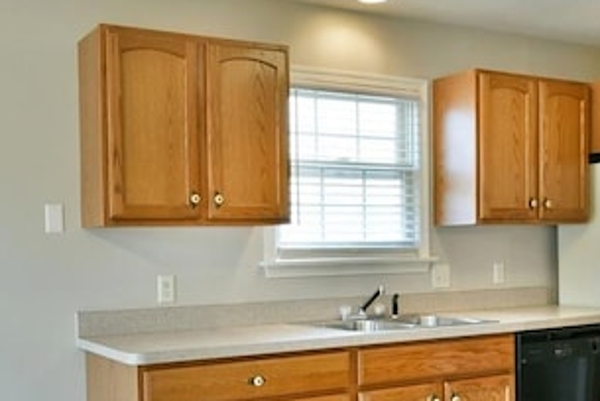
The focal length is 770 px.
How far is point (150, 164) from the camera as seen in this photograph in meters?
2.91

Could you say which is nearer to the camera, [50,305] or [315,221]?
[50,305]

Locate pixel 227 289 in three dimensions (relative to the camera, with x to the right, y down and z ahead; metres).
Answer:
(-0.32, 0.40, 3.39)

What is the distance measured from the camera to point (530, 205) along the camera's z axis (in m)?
3.99

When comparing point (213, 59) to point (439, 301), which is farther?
point (439, 301)

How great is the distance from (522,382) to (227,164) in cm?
165

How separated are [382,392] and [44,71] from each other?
1.86 m

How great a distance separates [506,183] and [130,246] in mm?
1891

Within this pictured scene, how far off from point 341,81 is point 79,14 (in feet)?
4.20

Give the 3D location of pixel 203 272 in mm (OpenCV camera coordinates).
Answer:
(-423, 314, 3334)

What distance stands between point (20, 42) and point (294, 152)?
50.9 inches

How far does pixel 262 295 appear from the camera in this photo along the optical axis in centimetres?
348

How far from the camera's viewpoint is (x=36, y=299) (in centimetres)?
295

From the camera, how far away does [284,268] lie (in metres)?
3.53

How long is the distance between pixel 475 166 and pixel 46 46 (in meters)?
2.06

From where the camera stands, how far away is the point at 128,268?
10.4 ft

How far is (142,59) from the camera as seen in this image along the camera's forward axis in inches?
115

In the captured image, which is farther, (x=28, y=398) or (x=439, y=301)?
(x=439, y=301)

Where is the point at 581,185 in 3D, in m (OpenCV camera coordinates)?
(1.45, -0.07, 4.18)

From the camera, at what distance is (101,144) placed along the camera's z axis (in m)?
2.86

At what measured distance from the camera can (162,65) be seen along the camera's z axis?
296 cm
